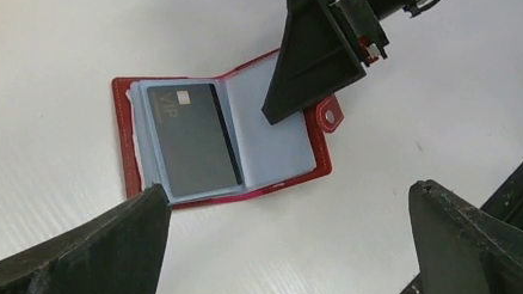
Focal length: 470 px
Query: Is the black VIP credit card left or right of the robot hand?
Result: Left
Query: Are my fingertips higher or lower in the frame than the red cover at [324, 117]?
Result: Lower
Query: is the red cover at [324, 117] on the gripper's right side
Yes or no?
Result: Yes
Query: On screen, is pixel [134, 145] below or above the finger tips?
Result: Above
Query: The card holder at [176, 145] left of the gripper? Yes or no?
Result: Yes
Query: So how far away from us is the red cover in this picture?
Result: Approximately 354 mm
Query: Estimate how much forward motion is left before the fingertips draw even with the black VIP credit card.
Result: Approximately 117 mm
